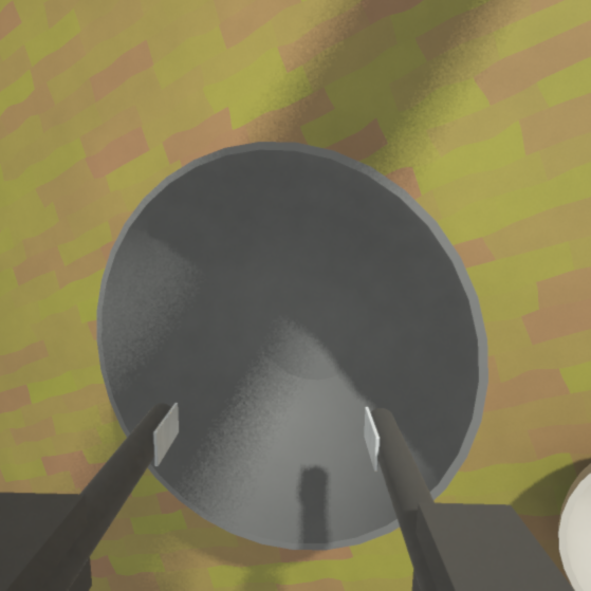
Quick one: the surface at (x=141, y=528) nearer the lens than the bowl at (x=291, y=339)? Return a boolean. false
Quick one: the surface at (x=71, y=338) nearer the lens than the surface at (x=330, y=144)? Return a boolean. false
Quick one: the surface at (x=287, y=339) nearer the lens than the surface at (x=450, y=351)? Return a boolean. false
